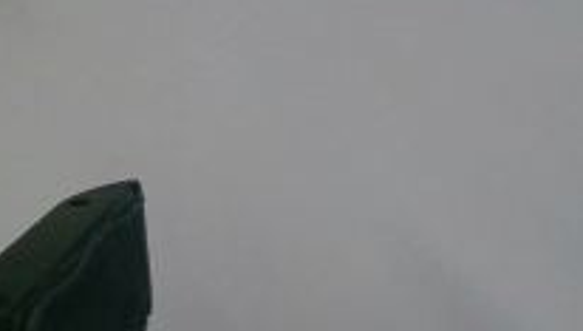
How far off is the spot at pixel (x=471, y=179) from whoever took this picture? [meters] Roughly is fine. It's 0.21 m away.
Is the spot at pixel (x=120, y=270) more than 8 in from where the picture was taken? No
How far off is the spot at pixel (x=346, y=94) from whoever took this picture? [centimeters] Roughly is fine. It's 23 cm away.
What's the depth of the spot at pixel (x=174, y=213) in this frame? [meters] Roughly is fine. It's about 0.19 m away.
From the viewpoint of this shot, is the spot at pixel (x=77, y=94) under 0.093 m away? No
